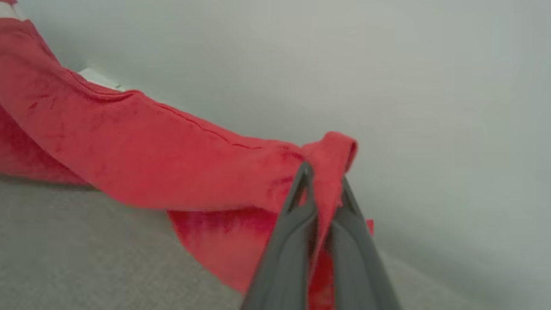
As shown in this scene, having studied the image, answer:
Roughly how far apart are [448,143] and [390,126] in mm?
69

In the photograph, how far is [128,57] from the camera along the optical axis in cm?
53.0

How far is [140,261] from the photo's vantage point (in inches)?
9.25

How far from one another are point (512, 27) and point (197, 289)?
13.04 inches

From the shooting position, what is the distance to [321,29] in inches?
12.29

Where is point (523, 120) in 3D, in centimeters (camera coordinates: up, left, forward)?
(3.5, -24.7, 25.8)

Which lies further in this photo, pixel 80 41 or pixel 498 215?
pixel 80 41

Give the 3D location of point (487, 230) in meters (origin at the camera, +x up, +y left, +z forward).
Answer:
(-0.105, -0.290, 0.365)

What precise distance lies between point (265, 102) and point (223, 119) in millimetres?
103

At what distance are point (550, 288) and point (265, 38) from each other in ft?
1.76

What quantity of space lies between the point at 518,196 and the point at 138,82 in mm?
622

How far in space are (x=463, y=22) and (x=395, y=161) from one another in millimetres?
185

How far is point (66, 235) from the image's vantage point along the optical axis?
0.788 ft

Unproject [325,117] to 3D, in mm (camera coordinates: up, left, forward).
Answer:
(51, -66, 386)

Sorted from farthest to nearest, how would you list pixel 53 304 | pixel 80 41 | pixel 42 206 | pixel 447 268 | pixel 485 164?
1. pixel 80 41
2. pixel 447 268
3. pixel 485 164
4. pixel 42 206
5. pixel 53 304

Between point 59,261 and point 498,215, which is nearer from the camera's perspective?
point 59,261

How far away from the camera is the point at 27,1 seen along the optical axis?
1.940ft

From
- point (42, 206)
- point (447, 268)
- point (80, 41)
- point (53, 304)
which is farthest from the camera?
point (80, 41)

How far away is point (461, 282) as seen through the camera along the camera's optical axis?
45.5 centimetres

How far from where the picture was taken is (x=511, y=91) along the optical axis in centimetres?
24.8

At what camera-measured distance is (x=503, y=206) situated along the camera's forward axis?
0.33 meters

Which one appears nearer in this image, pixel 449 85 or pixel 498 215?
pixel 449 85

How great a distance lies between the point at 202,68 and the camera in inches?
17.74
